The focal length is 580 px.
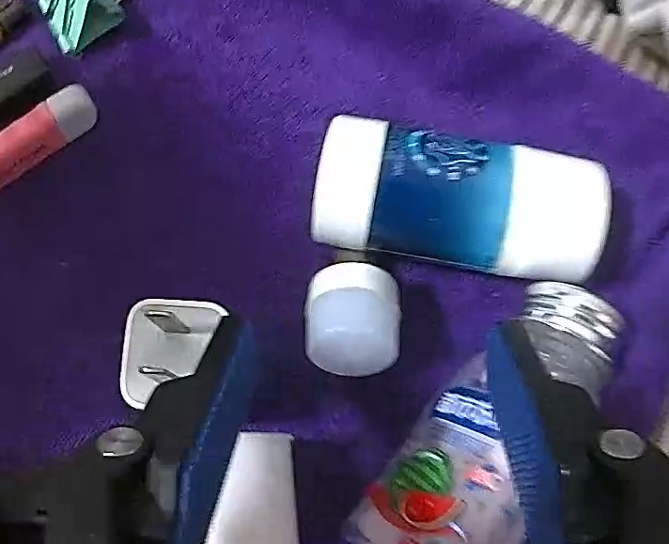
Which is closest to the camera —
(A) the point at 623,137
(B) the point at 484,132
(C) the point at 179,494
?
(C) the point at 179,494

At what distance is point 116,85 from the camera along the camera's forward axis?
0.193 meters

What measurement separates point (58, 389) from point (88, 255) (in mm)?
43

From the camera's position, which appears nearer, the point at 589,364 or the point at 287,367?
the point at 589,364

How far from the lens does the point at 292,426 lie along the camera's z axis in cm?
15.4

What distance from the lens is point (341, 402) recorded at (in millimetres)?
156

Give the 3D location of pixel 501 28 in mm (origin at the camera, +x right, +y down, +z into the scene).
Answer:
(52, -75, 164)

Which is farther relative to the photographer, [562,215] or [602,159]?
[602,159]

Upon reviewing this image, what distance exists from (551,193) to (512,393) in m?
0.060

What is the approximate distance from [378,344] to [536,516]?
0.067 metres

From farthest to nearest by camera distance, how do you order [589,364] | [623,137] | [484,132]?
[484,132], [623,137], [589,364]

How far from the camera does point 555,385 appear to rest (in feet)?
0.311

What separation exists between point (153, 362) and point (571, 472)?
95mm

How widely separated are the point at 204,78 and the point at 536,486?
169 millimetres

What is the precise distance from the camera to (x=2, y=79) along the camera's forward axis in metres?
0.183

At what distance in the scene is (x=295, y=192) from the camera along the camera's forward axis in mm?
177

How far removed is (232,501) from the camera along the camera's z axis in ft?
0.401

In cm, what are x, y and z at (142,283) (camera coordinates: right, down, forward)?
(-5.8, 0.5, 16.8)

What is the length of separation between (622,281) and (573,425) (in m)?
0.088

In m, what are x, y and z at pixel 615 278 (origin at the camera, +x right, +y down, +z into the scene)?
(0.083, 0.004, 0.158)

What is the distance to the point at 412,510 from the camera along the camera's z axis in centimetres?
11.8

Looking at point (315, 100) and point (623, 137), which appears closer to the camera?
point (623, 137)

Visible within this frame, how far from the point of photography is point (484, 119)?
179 mm
